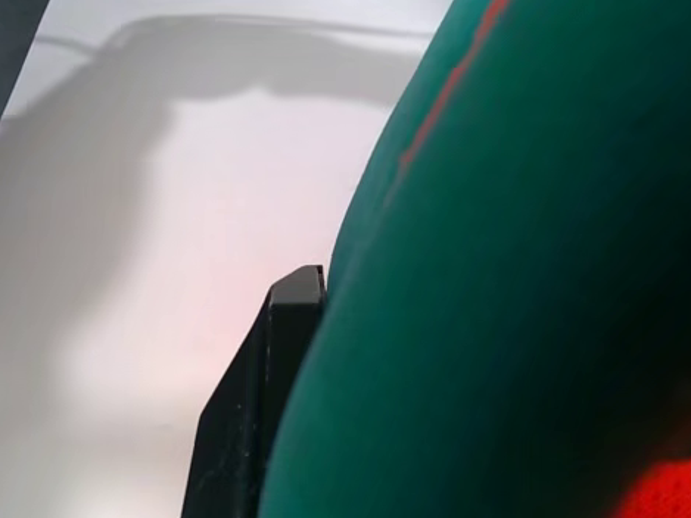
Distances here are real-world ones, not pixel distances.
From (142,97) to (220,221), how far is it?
0.315 ft

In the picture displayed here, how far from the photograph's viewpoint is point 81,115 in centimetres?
27.6

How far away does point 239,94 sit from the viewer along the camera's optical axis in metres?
0.298

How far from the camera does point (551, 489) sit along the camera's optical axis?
2.20 inches

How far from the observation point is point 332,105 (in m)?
0.300

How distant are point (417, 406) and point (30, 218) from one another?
226 mm

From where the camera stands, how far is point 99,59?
1.012ft

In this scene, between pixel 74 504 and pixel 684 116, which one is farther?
pixel 74 504

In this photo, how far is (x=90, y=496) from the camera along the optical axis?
0.168 m

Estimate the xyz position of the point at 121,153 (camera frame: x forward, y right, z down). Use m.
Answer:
(0.261, -0.104, -0.049)

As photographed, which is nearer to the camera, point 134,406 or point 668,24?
point 668,24

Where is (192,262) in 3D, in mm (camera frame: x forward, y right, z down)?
(228, -61, 1)

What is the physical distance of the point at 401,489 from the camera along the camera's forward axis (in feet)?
0.181

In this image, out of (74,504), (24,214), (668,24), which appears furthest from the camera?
(24,214)

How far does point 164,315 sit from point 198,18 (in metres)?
0.215

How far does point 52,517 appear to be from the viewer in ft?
0.536

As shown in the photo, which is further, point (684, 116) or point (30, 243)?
point (30, 243)

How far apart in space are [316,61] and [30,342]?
0.212 meters

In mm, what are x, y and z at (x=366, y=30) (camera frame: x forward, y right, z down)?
(349, 12, -140)

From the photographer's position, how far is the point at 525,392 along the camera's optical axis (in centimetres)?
5.1

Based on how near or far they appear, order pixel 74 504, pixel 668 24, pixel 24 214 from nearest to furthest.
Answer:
pixel 668 24 < pixel 74 504 < pixel 24 214

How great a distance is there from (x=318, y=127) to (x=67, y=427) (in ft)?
0.582
